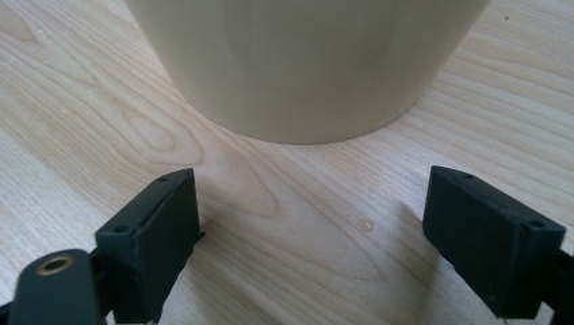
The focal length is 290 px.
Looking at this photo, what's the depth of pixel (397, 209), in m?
around 0.104 m

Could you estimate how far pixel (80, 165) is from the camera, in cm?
around 11.2 cm

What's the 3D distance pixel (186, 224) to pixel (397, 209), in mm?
around 71 mm

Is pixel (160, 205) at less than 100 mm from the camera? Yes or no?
yes

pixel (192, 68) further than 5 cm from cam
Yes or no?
yes

